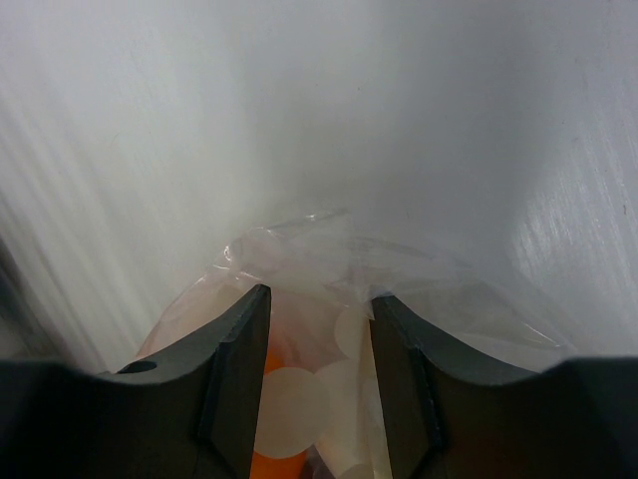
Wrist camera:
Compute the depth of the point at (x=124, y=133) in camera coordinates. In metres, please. 0.184 metres.
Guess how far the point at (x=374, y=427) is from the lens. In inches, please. 6.0 inches.
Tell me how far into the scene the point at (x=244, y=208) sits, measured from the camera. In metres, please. 0.171 metres.
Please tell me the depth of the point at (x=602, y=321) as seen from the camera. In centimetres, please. 13.2 centimetres.
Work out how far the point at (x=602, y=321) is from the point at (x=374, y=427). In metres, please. 0.091 metres.
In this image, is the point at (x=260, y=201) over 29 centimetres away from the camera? No.
